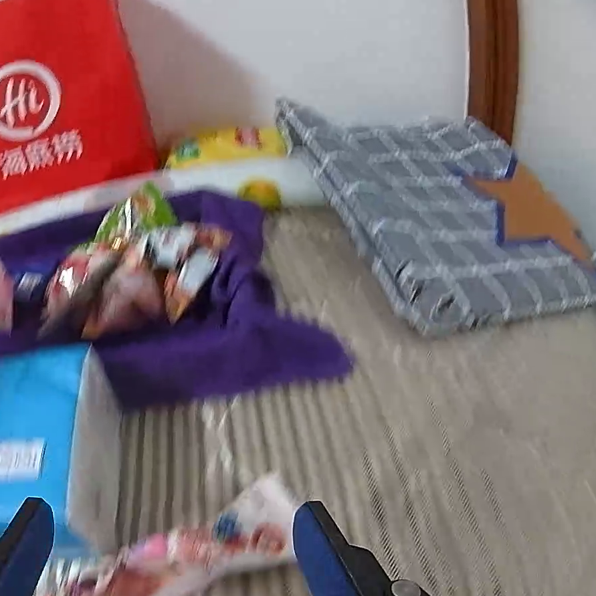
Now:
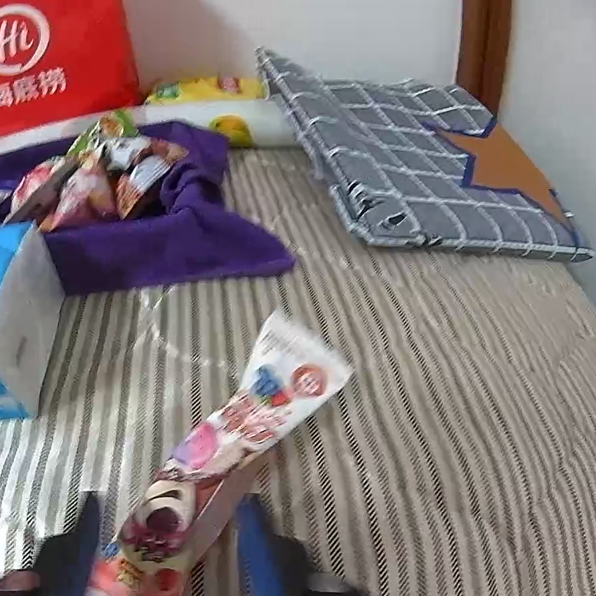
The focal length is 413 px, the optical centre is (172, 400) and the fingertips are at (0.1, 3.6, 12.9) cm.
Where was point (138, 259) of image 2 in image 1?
[197, 373]
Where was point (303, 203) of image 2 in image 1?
[347, 280]
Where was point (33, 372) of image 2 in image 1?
[108, 514]
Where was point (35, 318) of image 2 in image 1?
[103, 457]
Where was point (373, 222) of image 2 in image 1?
[426, 309]
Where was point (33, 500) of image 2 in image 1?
out of view
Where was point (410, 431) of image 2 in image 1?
[472, 535]
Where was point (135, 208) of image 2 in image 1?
[186, 310]
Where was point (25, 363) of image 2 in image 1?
[102, 512]
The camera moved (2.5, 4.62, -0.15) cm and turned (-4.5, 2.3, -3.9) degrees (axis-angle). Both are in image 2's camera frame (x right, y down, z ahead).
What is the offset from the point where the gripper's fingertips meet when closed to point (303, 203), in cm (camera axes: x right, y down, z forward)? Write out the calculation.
Same point in image 1: (347, 280)
Lens distortion: too large to triangulate
Depth by eye ≈ 27.2 cm
Right of the camera ≈ 9.7 cm
Down from the camera ≈ -14.6 cm
From the fingertips = (right, down, depth) − fingertips = (9.7, -14.6, 27.2) − (0.1, 3.6, 12.9) = (9.6, -18.2, 14.3) cm
Between the fingers? no
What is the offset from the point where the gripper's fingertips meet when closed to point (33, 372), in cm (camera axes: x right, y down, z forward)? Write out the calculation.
Same point in image 1: (108, 514)
Lens distortion: small
With the camera's turn undone = (108, 514) rotated by (4.5, -2.3, 3.9) degrees = (86, 475)
Parallax in y = 475 − 372 = 103 px
Pixels from centre = 475 − 400 = 75 px
Depth = (focal length × move down − pixels from centre × move ahead) / parallax = (413 × 4.62 − 75 × (-0.15)) / 103 = (1908.06 − (-11.25)) / 103 = 1919.31 / 103 = 18.6 cm
Right of the camera ≈ -6.6 cm
Down from the camera ≈ -1.3 cm
From the fingertips = (right, down, depth) − fingertips = (-6.6, -1.3, 18.6) − (0.1, 3.6, 12.9) = (-6.7, -4.9, 5.7) cm
Between the fingers? no
